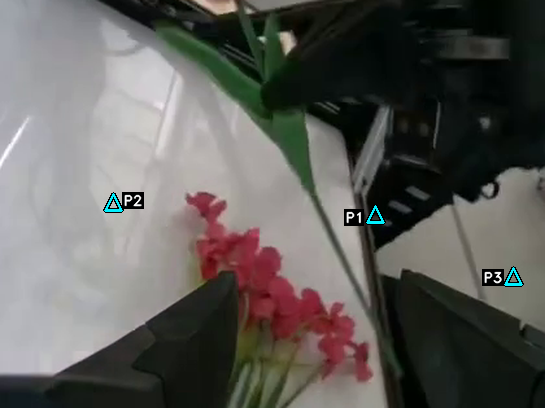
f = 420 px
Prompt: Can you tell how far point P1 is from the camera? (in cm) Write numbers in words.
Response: Seventy-six centimetres.

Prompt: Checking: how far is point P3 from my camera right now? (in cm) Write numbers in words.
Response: Two hundred thirty-four centimetres.

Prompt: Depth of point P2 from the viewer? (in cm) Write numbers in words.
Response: Thirty-three centimetres.

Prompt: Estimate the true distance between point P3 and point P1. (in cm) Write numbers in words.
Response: Two hundred two centimetres.

